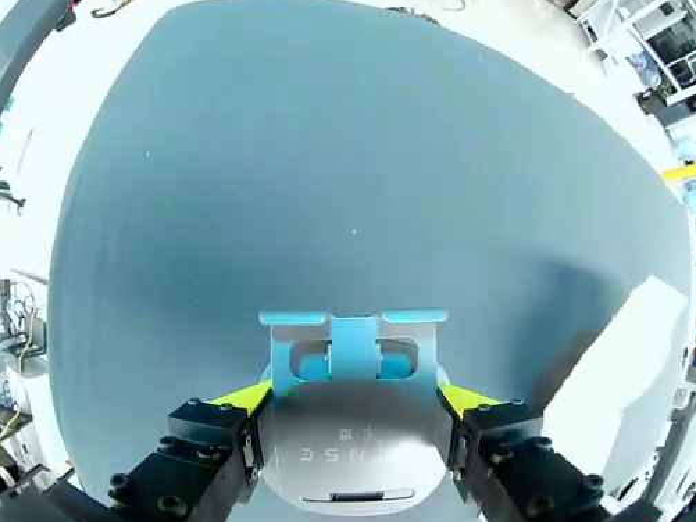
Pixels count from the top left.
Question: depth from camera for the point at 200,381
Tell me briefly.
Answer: Around 0.206 m.

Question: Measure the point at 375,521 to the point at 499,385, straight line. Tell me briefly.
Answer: Around 0.192 m.

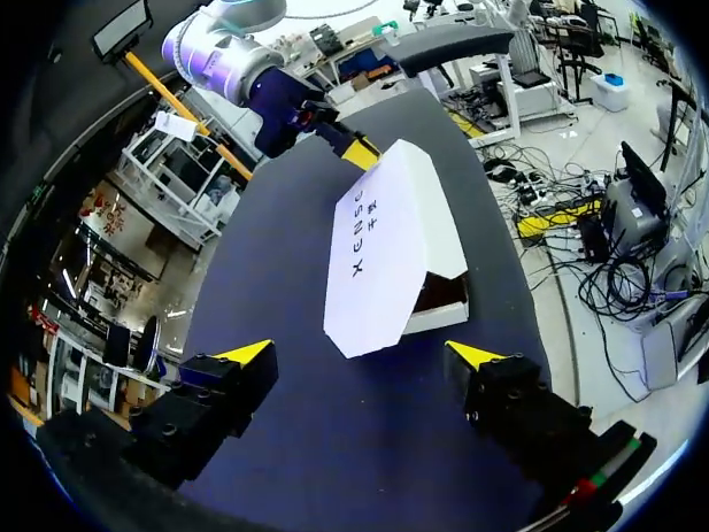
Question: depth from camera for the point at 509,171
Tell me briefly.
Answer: Around 1.123 m.

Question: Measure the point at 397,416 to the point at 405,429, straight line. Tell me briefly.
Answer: Around 0.016 m.

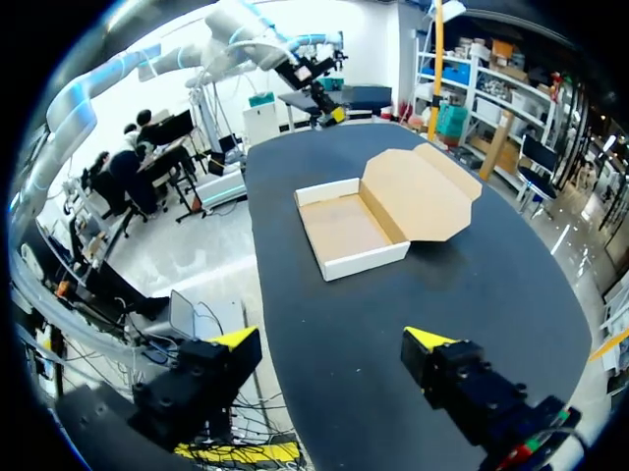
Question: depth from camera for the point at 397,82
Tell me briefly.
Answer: Around 2.443 m.

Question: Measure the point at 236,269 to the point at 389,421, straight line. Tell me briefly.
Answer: Around 1.266 m.

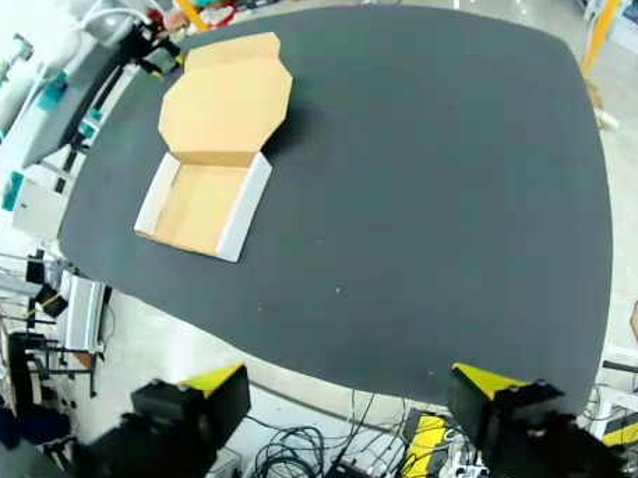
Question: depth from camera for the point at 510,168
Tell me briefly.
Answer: Around 0.307 m.

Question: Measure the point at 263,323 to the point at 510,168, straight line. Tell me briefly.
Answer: Around 0.368 m.

